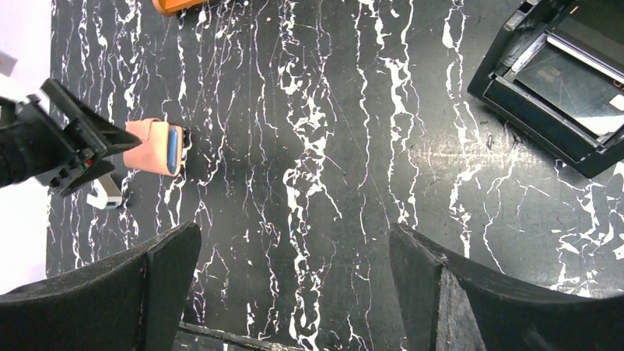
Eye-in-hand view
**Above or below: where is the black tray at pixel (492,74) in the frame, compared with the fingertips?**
In the frame, the black tray at pixel (492,74) is above the fingertips.

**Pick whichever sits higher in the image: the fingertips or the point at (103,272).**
The fingertips are higher in the image.

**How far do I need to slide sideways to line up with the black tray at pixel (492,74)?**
Measured left/right from the fingertips, the black tray sits 15.9 cm right.

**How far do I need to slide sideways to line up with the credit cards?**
Measured left/right from the fingertips, the credit cards sit 23.1 cm right.

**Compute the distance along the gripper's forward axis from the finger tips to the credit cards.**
The approach-axis offset between the TCP and the credit cards is 15.1 cm.

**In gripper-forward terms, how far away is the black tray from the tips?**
Looking down the gripper's axis, the fingertips are behind the black tray by 16.3 cm.

